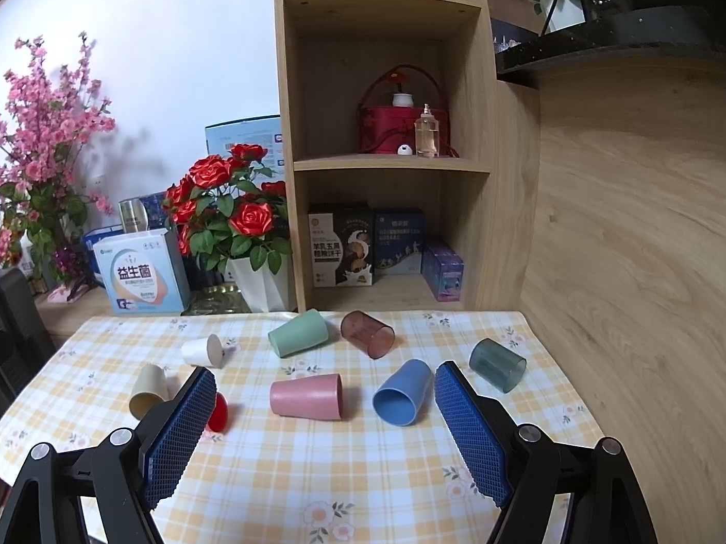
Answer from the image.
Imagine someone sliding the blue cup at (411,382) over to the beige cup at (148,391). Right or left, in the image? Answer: left
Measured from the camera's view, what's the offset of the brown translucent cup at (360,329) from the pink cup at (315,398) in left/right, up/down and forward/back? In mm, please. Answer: right: 84 mm, up: 81 mm, forward: 167 mm
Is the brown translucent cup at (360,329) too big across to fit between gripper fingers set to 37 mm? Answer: yes
